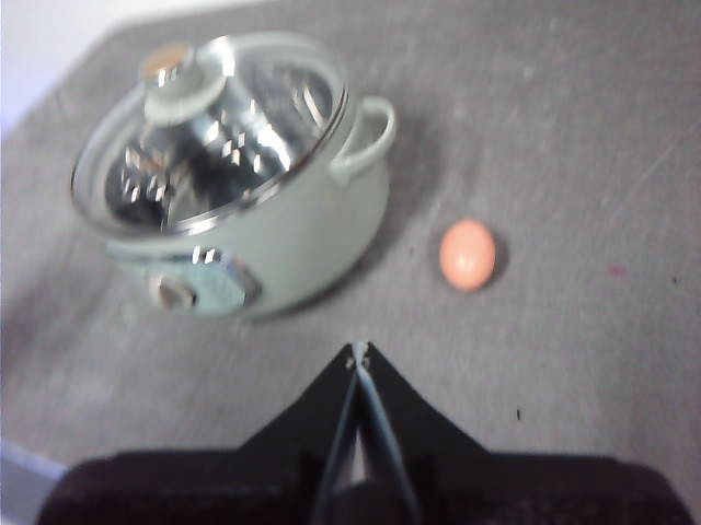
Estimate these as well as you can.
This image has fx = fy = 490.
(1) Which way should I jog the tool to line it up with the egg, left or right?
(A) right (B) left
Solution: A
(2) After a 0.5 m push forward along its pointing axis, is the end effector still shy of the egg?
(A) Yes (B) No
Solution: B
